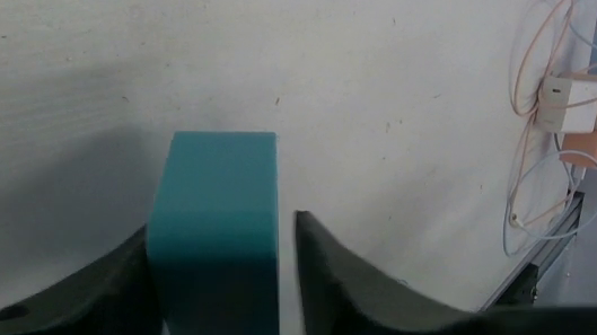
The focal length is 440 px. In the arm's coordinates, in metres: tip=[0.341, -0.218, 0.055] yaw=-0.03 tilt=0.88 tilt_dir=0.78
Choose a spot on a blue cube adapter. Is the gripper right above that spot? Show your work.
Blue cube adapter: at (213, 221)
Where the gripper would land: (170, 182)
Error right in the image ≈ -0.027 m (measured in the arm's xy plane; from this camera angle, the point appears right of the landing spot)
Error up in the image ≈ 0.016 m (measured in the arm's xy plane; from this camera angle, the point appears below the landing spot)
Image right, in the arm's axes = (cos(yaw), sin(yaw)) = (cos(-0.03), sin(-0.03)) = (1.000, -0.030)
Image up, in the arm's axes = (-sin(yaw), cos(yaw)) = (0.030, 1.000)
Move = error right × image right + error up × image up = -0.027 × (1.000, -0.030) + 0.016 × (0.030, 1.000) = (-0.027, 0.017) m
Target = tip + move = (0.341, -0.218) + (-0.027, 0.017) = (0.314, -0.201) m
Length of the move = √((-0.027)² + 0.017²) = 0.032 m
Lined up (within 0.02 m)? 0.032 ≥ 0.02, so no
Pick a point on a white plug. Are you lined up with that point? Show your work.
White plug: at (560, 91)
Where the gripper would land: (170, 182)
Error right in the image ≈ 0.429 m
Error up in the image ≈ 0.006 m
Image right, in the arm's axes = (cos(yaw), sin(yaw)) = (cos(-0.03), sin(-0.03)) = (1.000, -0.030)
Image up, in the arm's axes = (-sin(yaw), cos(yaw)) = (0.030, 1.000)
Move = error right × image right + error up × image up = 0.429 × (1.000, -0.030) + 0.006 × (0.030, 1.000) = (0.429, -0.007) m
Target = tip + move = (0.341, -0.218) + (0.429, -0.007) = (0.770, -0.225) m
Length of the move = √(0.429² + (-0.007)²) = 0.429 m
Lined up (within 0.02 m)? 0.429 ≥ 0.02, so no
